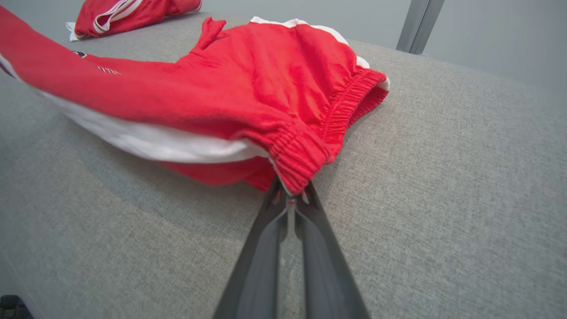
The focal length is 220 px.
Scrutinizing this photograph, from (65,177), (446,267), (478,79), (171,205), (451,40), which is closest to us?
(446,267)

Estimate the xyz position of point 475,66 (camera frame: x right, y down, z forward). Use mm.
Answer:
(465, -224, 509)

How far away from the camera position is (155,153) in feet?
0.427

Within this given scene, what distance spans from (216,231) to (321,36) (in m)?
0.194

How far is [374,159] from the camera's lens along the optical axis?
16.3 cm

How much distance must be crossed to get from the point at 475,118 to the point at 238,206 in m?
0.221

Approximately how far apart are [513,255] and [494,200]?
37mm

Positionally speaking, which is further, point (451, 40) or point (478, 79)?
point (451, 40)

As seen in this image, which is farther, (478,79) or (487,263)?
(478,79)

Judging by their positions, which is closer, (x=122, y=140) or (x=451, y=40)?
(x=122, y=140)

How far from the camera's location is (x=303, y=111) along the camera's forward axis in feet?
0.537

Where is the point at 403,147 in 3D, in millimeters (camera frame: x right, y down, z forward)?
(94, -8, 169)

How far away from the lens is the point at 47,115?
0.223 meters

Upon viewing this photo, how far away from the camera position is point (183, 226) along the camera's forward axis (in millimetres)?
140

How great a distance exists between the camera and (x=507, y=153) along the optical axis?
0.167 metres

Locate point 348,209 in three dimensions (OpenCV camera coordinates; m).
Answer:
(0.041, 0.033, 0.139)

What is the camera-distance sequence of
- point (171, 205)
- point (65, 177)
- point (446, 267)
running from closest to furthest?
point (446, 267) → point (171, 205) → point (65, 177)

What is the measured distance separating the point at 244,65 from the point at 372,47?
0.199m

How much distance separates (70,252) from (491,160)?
0.306 m

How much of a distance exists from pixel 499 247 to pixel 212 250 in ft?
0.557

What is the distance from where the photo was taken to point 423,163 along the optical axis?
0.160 m

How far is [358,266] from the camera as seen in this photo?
0.120 metres

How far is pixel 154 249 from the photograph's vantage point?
0.133 m
